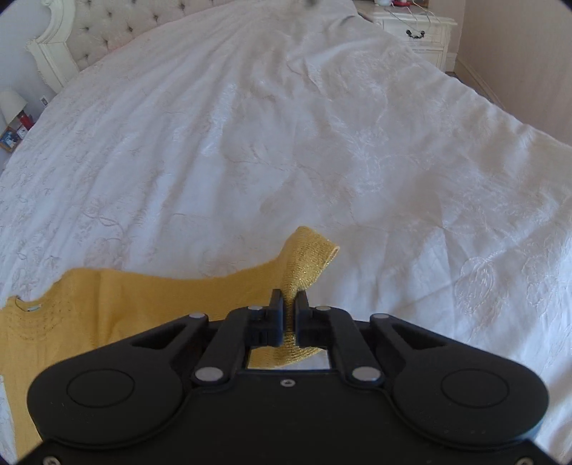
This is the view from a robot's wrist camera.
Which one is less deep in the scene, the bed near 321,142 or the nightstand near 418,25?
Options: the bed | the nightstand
the bed
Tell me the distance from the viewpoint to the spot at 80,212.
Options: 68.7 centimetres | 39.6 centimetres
39.6 centimetres
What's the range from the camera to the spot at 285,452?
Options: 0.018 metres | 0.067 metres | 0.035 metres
0.035 metres
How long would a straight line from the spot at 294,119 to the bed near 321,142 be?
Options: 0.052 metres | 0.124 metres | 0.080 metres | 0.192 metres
0.080 metres
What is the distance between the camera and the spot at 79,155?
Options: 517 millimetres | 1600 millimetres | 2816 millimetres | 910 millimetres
517 millimetres
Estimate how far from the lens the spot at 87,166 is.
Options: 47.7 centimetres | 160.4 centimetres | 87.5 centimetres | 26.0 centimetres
47.7 centimetres
